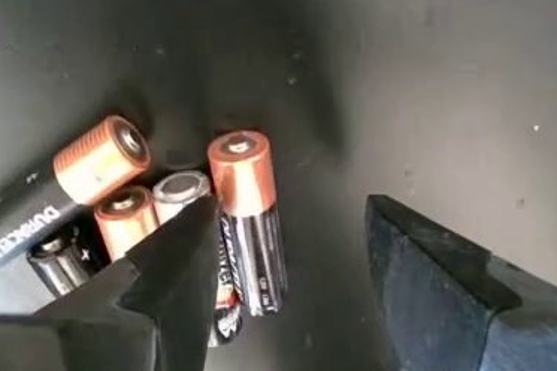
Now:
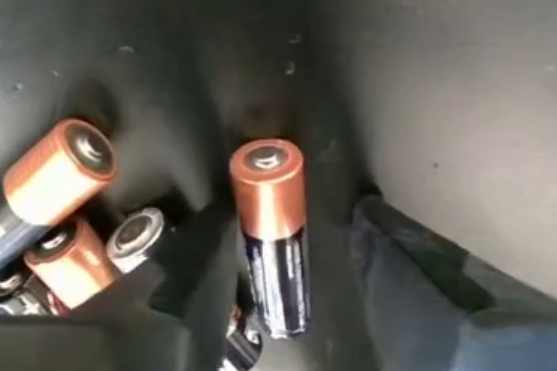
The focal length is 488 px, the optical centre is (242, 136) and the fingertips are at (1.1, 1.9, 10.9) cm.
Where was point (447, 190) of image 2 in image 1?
[417, 197]
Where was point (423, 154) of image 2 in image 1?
[397, 163]
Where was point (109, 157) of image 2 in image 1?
[144, 149]
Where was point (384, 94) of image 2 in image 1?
[364, 108]
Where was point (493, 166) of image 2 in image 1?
[454, 178]
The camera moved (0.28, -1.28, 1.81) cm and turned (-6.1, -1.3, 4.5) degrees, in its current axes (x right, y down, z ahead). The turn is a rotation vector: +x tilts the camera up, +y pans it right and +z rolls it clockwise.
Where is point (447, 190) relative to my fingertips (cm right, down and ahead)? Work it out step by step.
Same point in image 1: (417, 197)
Lens distortion: small
With the camera's turn undone = (417, 197) rotated by (6.1, 1.3, -4.5) degrees = (431, 131)
Disparity in y = 131 - 190 = -59 px
Pixels from centre = 131 - 136 = -5 px
Depth = (focal length · move down - pixels from centre · move ahead) / disparity = (488 · (-1.28) - (-5) · 1.81) / (-59) = (-624.64 - (-9.05)) / (-59) = -615.59 / (-59) = 10.4 cm
Right of the camera = (x - centre x) · depth / focal length = (447 - 242) · 10.4 / 488 = 4.4 cm
Down from the camera = (y - centre y) · depth / focal length = (190 - 136) · 10.4 / 488 = 1.2 cm
From the fingertips = (right, down, depth) - fingertips = (4.4, 1.2, 10.4) - (1.1, 1.9, 10.9) = (3.3, -0.7, -0.5) cm
Between the fingers? maybe
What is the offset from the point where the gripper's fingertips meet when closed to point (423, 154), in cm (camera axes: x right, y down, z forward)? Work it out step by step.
Same point in image 1: (397, 163)
Lens distortion: small
With the camera's turn undone = (397, 163) rotated by (6.1, 1.3, -4.5) degrees = (409, 98)
Disparity in y = 98 - 154 = -56 px
Pixels from centre = 98 - 136 = -38 px
Depth = (focal length · move down - pixels from centre · move ahead) / disparity = (488 · (-1.28) - (-38) · 1.81) / (-56) = (-624.64 - (-68.78)) / (-56) = -555.86 / (-56) = 9.9 cm
Right of the camera = (x - centre x) · depth / focal length = (423 - 242) · 9.9 / 488 = 3.7 cm
Down from the camera = (y - centre y) · depth / focal length = (154 - 136) · 9.9 / 488 = 0.4 cm
From the fingertips = (right, down, depth) - fingertips = (3.7, 0.4, 9.9) - (1.1, 1.9, 10.9) = (2.6, -1.5, -1.0) cm
Between the fingers? maybe
